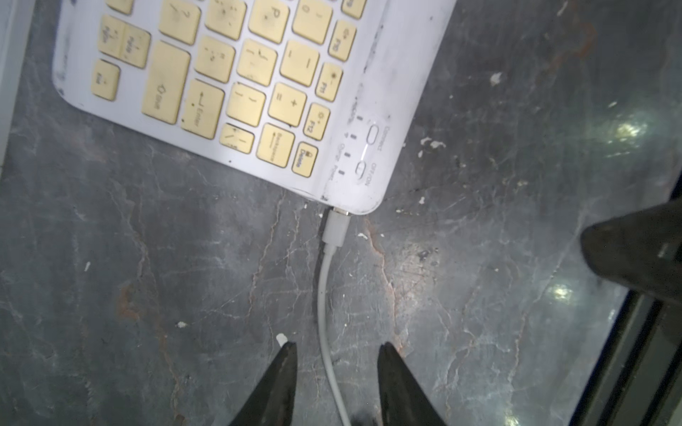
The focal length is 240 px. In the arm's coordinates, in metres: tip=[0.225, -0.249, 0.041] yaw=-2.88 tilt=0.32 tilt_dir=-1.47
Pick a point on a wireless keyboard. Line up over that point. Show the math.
Wireless keyboard: pixel (282, 87)
Where the gripper would land: (335, 304)
Gap right in the picture ≈ -0.023 m
Gap up in the picture ≈ 0.100 m
Picture right, in the arm's axes = (cos(yaw), sin(yaw)) = (cos(-2.88), sin(-2.88)) = (-0.966, -0.259)
Picture up, in the arm's axes = (-sin(yaw), cos(yaw)) = (0.259, -0.966)
Move = gap right * picture right + gap up * picture up = -0.023 * (-0.966, -0.259) + 0.100 * (0.259, -0.966) = (0.048, -0.091) m
Target = tip + move = (0.225, -0.249) + (0.048, -0.091) = (0.273, -0.340) m
Distance to move = sqrt(0.048^2 + (-0.091)^2) = 0.103 m
Lined up before moving (within 0.02 m)? 0.103 >= 0.02, so no
